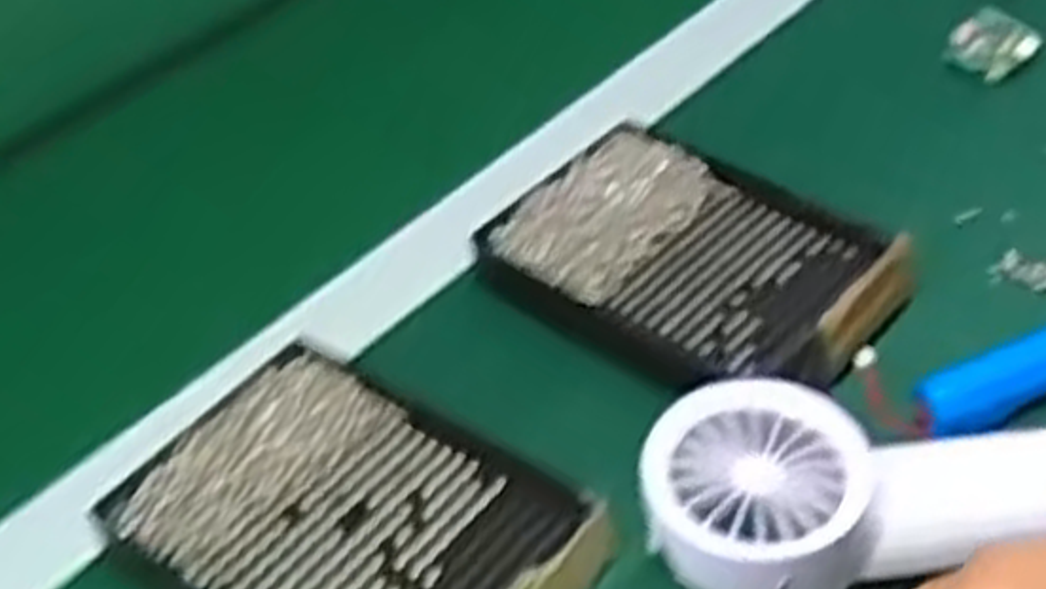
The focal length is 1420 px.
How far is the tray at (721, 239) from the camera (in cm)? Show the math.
Endpoints: (523, 195), (871, 339)
Real size: about 13.5 cm
Apparent size = sqrt((871 - 523)^2 + (339 - 195)^2) = 377 px
Depth = focal length * real size / apparent size = 1420 * 13.5 / 377 = 50.8 cm
